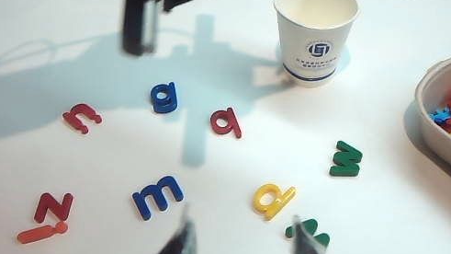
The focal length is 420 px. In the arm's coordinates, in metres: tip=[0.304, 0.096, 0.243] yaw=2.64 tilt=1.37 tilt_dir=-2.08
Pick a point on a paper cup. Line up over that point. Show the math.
Paper cup: at (317, 9)
Spot straight below the gripper: below the picture
Offset right in the picture ≈ 0.044 m
Offset up in the picture ≈ 0.288 m
Picture right, in the arm's axes = (cos(yaw), sin(yaw)) = (cos(2.64), sin(2.64)) = (-0.877, 0.481)
Picture up, in the arm's axes = (-sin(yaw), cos(yaw)) = (-0.481, -0.877)
Move = offset right × picture right + offset up × picture up = 0.044 × (-0.877, 0.481) + 0.288 × (-0.481, -0.877) = (-0.177, -0.231) m
Target = tip + move = (0.304, 0.096) + (-0.177, -0.231) = (0.127, -0.135) m
Length of the move = √((-0.177)² + (-0.231)²) = 0.291 m
Already lined up (within 0.02 m)? 0.291 ≥ 0.02, so no
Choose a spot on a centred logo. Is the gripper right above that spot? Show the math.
Centred logo: at (317, 49)
Spot straight below the gripper: below the picture
Offset right in the picture ≈ 0.042 m
Offset up in the picture ≈ 0.233 m
Picture right, in the arm's axes = (cos(yaw), sin(yaw)) = (cos(2.64), sin(2.64)) = (-0.877, 0.481)
Picture up, in the arm's axes = (-sin(yaw), cos(yaw)) = (-0.481, -0.877)
Move = offset right × picture right + offset up × picture up = 0.042 × (-0.877, 0.481) + 0.233 × (-0.481, -0.877) = (-0.149, -0.184) m
Target = tip + move = (0.304, 0.096) + (-0.149, -0.184) = (0.155, -0.088) m
Length of the move = √((-0.149)² + (-0.184)²) = 0.237 m
Lined up (within 0.02 m)? 0.237 ≥ 0.02, so no
